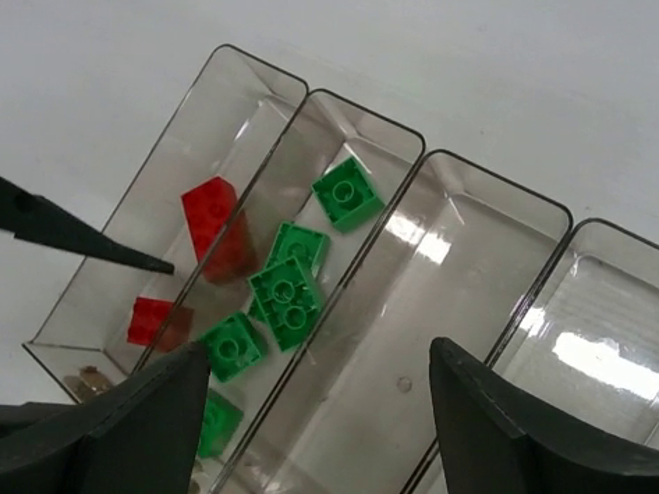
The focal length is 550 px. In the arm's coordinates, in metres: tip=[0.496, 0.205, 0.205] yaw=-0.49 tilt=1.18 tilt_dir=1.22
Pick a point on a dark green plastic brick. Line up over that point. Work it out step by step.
Dark green plastic brick: pixel (289, 298)
Spot straight below the gripper: (435, 395)
Error right in the picture ≈ -0.075 m
Error up in the picture ≈ 0.056 m
Picture right, in the arm's axes = (cos(yaw), sin(yaw)) = (cos(-0.49), sin(-0.49)) = (0.882, -0.471)
Picture up, in the arm's axes = (-sin(yaw), cos(yaw)) = (0.471, 0.882)
Move = error right × picture right + error up × picture up = -0.075 × (0.882, -0.471) + 0.056 × (0.471, 0.882) = (-0.040, 0.085) m
New position = tip + move = (0.496, 0.205) + (-0.040, 0.085) = (0.456, 0.290) m
Distance to move = √((-0.040)² + 0.085²) = 0.094 m
Lined up before the move (within 0.02 m)? 0.094 ≥ 0.02, so no
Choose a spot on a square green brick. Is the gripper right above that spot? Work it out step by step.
Square green brick: pixel (344, 192)
Spot straight below the gripper: (435, 395)
Error right in the picture ≈ -0.042 m
Error up in the picture ≈ 0.119 m
Picture right, in the arm's axes = (cos(yaw), sin(yaw)) = (cos(-0.49), sin(-0.49)) = (0.882, -0.471)
Picture up, in the arm's axes = (-sin(yaw), cos(yaw)) = (0.471, 0.882)
Move = error right × picture right + error up × picture up = -0.042 × (0.882, -0.471) + 0.119 × (0.471, 0.882) = (0.019, 0.125) m
New position = tip + move = (0.496, 0.205) + (0.019, 0.125) = (0.515, 0.330) m
Distance to move = √(0.019² + 0.125²) = 0.126 m
Lined up (within 0.02 m)? 0.126 ≥ 0.02, so no
